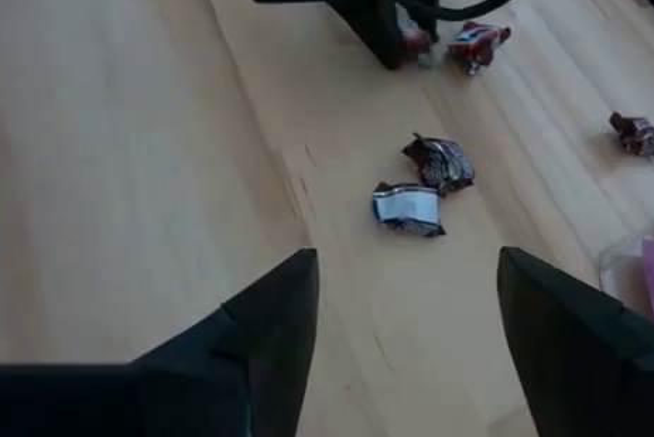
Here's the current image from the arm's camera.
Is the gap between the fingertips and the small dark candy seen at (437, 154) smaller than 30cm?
yes

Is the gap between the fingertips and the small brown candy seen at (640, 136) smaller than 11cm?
no

